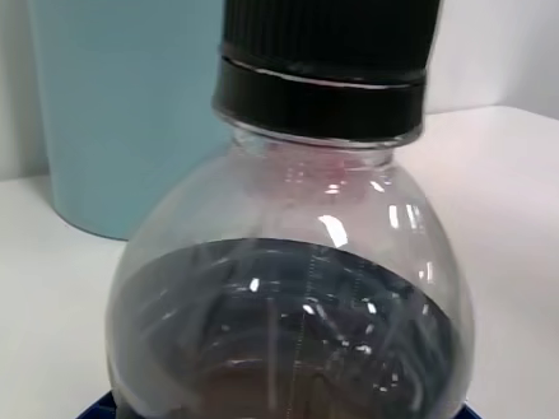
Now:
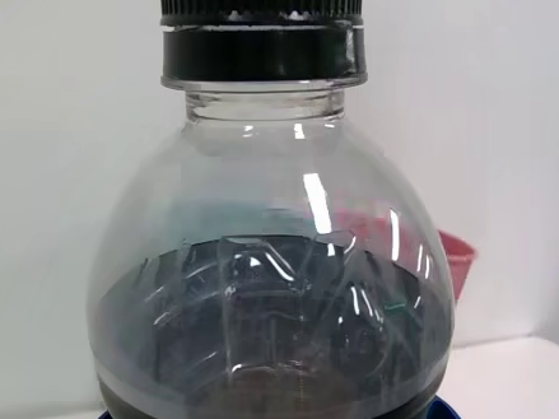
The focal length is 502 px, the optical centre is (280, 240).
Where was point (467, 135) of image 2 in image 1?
out of view
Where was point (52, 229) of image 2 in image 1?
out of view
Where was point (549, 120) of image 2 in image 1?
out of view
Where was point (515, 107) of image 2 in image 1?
out of view
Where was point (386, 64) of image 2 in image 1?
out of view
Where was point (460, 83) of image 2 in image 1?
out of view
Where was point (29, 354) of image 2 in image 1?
out of view
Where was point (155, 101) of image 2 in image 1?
out of view
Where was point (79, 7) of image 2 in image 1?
out of view
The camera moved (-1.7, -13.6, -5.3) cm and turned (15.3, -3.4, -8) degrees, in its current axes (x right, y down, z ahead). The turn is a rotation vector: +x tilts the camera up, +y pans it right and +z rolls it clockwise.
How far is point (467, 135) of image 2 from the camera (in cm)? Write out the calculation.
Match in image 1: out of view, so can't triangulate
Depth ≈ 64.3 cm
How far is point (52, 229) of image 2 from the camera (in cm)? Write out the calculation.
Match in image 1: out of view, so can't triangulate
Depth ≈ 40.9 cm
